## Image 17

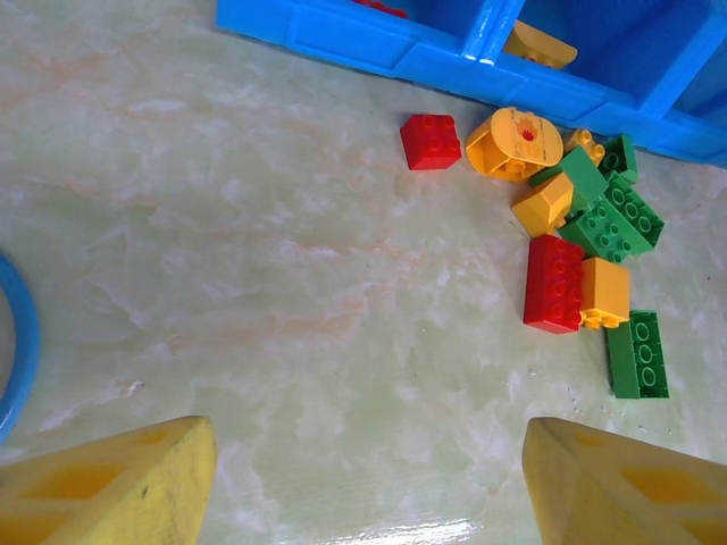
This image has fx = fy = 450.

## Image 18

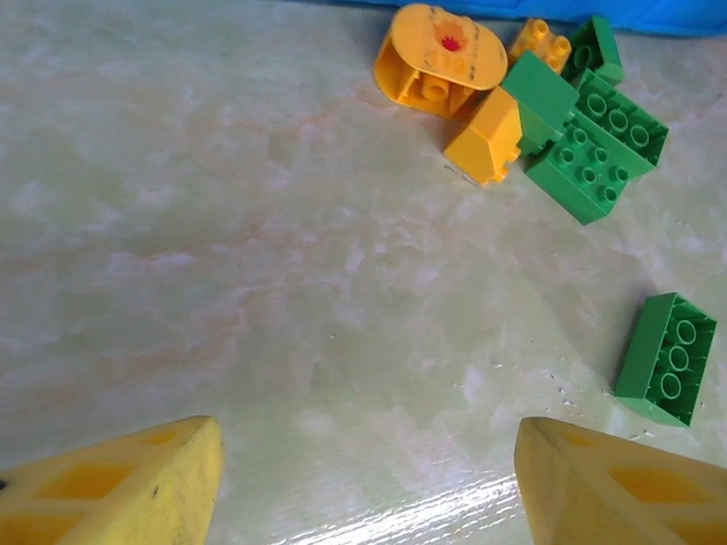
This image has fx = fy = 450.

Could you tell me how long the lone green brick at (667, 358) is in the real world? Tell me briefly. About 60 mm.
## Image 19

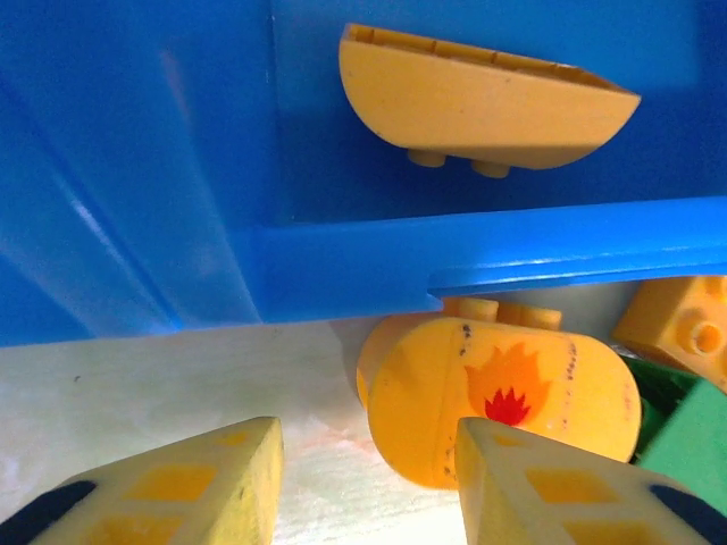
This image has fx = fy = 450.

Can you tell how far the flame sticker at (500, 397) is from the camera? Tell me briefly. Looks like 98 mm.
